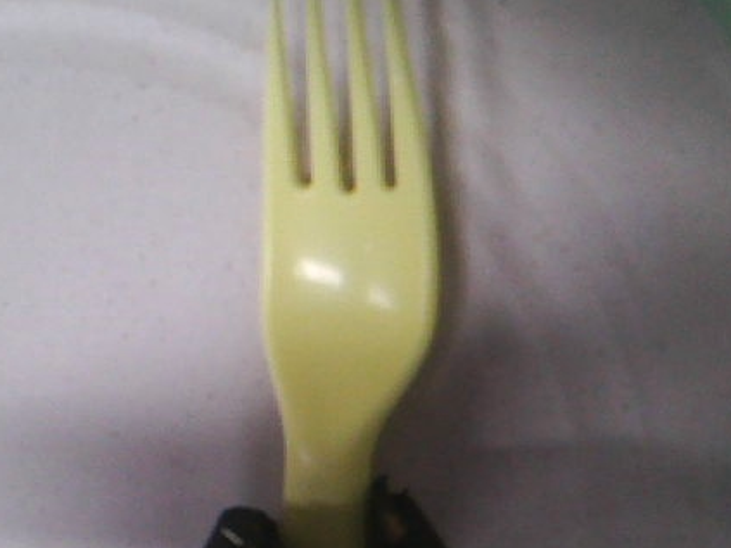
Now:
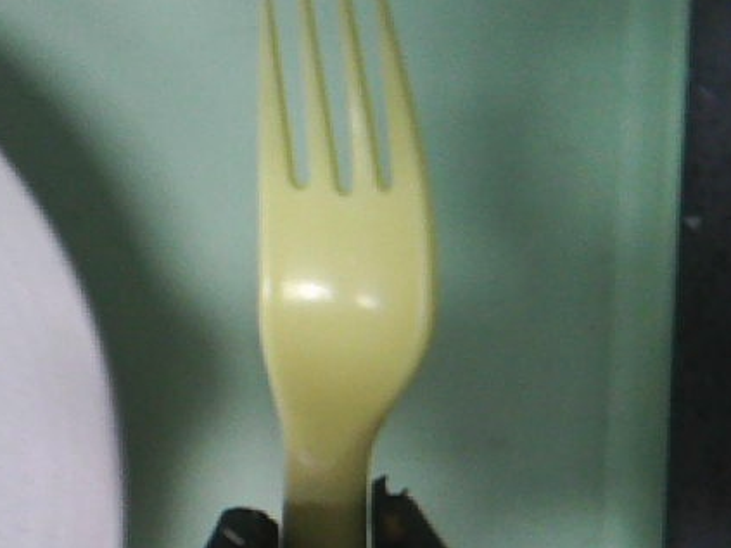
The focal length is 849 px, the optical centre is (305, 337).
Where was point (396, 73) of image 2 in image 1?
moved
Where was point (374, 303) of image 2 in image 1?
moved
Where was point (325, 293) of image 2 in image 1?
moved
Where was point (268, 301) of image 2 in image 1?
moved
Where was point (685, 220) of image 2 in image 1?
out of view
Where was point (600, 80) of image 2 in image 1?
out of view
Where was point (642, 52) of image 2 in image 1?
out of view
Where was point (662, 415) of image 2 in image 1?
out of view
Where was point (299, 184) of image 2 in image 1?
moved
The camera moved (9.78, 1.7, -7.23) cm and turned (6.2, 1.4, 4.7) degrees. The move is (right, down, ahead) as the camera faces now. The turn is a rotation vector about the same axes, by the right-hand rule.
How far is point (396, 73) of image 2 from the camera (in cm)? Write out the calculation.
Match in image 1: it moved, so can't triangulate
Depth ~ 11.4 cm
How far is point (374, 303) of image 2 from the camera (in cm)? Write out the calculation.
Match in image 1: it moved, so can't triangulate
Depth ~ 11.1 cm
